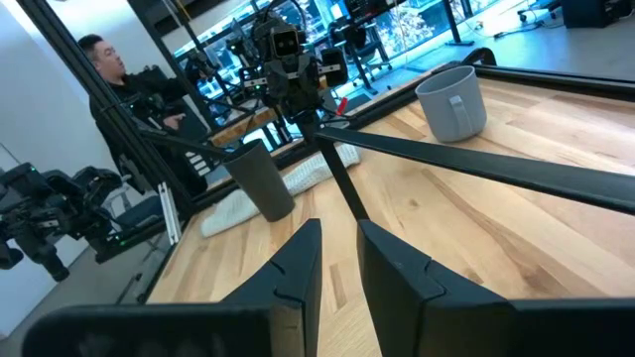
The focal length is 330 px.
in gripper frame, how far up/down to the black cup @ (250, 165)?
In the end effector's frame, the vertical correction needed to align with the black cup @ (250, 165) is 4.1 in down.
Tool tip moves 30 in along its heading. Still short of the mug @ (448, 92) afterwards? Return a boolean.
False
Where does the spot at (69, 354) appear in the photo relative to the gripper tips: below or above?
The spot at (69, 354) appears below the gripper tips in the photo.
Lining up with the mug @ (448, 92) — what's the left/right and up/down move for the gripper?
Depth aside, aligning with the mug @ (448, 92) needs a move of 6.8 in to the right and 0.3 in up.
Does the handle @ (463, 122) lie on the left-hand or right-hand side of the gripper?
Measured against the claw, the handle @ (463, 122) lies right.
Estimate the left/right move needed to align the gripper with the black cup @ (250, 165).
The lateral shift required before the jaws line up with the black cup @ (250, 165) is 4.5 in to the left.
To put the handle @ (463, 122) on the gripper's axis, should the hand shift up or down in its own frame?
In gripper coordinates, pointing straight at the handle @ (463, 122) requires the gripper to move down.
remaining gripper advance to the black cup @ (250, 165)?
Only counting the approach direction, the black cup @ (250, 165) is forward of the fingertip plane by 15.1 in.
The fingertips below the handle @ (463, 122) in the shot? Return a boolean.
True.
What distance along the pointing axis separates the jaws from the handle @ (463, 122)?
The axial distance from the jaws to the handle @ (463, 122) is 14.2 in.
